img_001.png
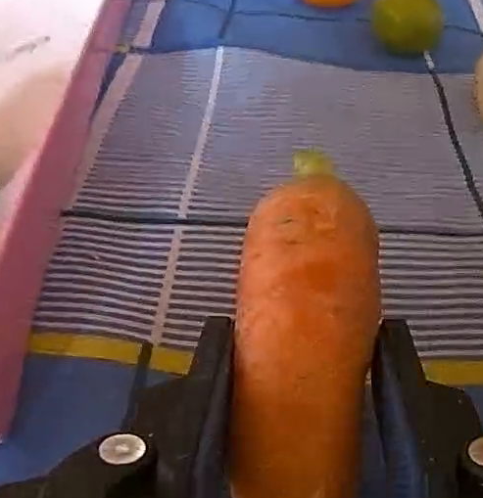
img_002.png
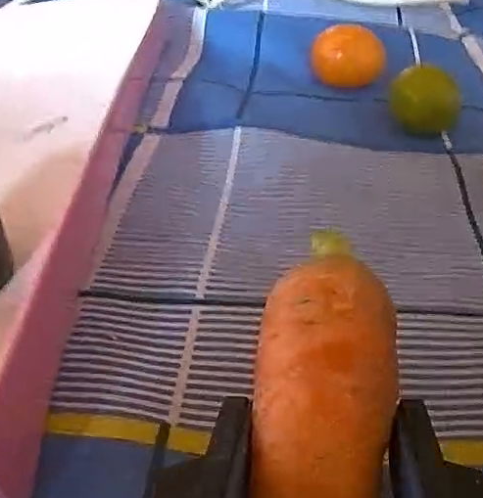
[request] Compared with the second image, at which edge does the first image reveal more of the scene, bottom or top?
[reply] bottom
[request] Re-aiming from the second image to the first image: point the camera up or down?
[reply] down
